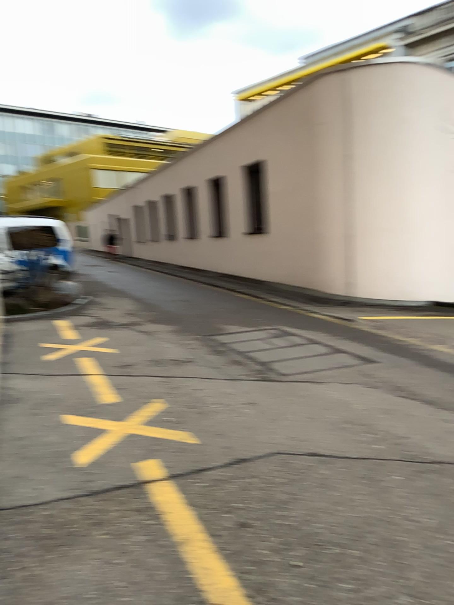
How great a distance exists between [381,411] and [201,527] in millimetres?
2036

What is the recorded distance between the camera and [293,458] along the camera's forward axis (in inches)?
128

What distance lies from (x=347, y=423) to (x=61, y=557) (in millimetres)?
2261

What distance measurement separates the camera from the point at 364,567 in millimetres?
2191

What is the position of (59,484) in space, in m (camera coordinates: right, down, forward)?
(-0.99, 1.12, 2.96)

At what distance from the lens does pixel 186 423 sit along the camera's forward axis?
12.7 ft

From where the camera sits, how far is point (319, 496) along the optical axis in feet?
9.12

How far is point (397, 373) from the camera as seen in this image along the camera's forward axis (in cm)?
494

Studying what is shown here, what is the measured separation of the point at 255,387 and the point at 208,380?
0.51 meters

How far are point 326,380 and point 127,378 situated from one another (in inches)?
76.9

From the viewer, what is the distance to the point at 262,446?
3430 millimetres

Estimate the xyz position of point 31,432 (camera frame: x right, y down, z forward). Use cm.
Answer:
(-145, 101, 371)

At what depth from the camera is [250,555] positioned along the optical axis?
2.29m

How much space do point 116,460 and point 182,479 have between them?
0.51m

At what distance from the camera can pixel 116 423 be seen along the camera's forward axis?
3.88m

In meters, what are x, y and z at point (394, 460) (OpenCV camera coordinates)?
(1.07, 1.05, 3.17)

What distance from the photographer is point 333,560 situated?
2242mm
